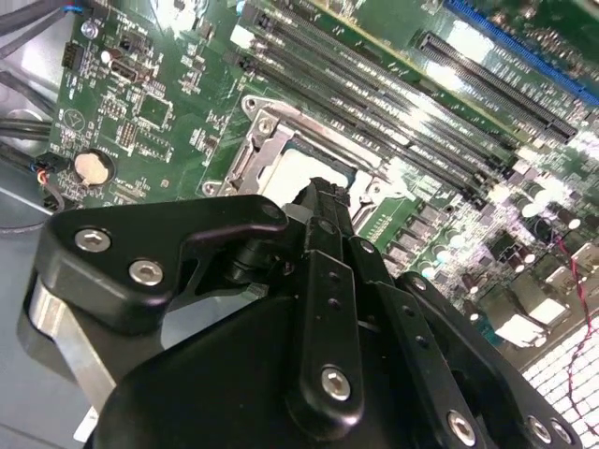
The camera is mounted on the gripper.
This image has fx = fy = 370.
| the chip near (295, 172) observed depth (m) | 0.203 |
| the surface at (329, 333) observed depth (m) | 0.073 |
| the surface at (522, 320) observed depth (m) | 0.209 |
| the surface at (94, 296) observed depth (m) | 0.065 |
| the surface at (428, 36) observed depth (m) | 0.166 |
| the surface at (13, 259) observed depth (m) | 0.193 |
